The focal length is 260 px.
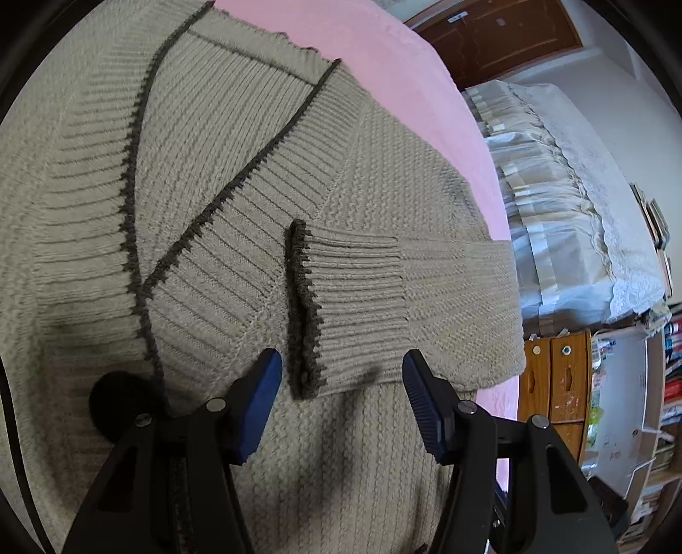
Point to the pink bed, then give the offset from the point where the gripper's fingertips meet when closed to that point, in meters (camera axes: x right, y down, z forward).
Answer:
[397, 73], offset (0.090, -0.376, 0.169)

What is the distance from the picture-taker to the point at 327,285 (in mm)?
122

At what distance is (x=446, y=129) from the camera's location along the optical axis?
34.9 cm

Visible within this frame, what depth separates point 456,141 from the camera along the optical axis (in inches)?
14.28

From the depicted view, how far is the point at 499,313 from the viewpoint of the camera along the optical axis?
0.710ft

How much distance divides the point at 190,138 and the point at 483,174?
1.610 feet

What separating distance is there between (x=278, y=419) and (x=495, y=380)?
189 millimetres

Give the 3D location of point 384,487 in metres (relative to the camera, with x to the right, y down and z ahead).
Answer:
(0.027, 0.121, 0.125)

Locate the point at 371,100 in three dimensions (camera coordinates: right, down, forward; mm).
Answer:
(29, -177, 197)

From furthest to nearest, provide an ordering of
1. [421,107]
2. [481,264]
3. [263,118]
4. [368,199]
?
[421,107], [481,264], [368,199], [263,118]

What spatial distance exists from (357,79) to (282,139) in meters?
0.170

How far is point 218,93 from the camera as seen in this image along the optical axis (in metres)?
0.105

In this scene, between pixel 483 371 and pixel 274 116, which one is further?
pixel 483 371

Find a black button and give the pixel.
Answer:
(122, 401)

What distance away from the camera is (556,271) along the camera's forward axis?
718mm

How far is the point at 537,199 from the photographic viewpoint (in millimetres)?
792

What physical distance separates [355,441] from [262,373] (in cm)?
7.0

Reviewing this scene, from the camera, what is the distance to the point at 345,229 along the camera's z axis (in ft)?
0.458

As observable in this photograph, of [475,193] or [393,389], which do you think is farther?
[475,193]
